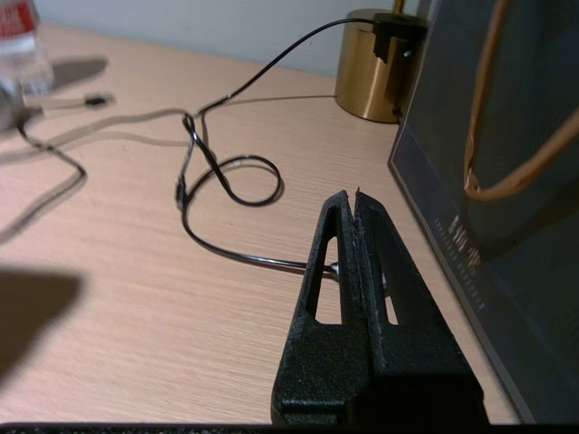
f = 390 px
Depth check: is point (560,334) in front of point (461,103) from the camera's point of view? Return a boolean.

True

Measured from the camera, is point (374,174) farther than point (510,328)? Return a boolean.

True

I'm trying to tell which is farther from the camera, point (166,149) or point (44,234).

Point (166,149).

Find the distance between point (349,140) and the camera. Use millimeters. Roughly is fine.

443 mm.

